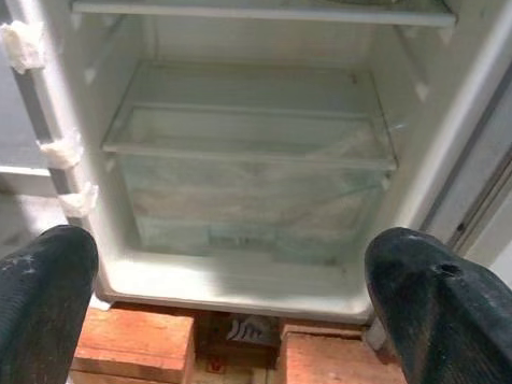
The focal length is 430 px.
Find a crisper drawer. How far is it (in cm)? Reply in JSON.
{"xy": [292, 211], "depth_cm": 63.0}
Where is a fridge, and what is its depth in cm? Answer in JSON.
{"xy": [203, 179], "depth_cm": 60.2}
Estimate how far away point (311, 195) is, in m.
0.600
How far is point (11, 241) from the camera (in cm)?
103.0
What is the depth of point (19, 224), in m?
1.066
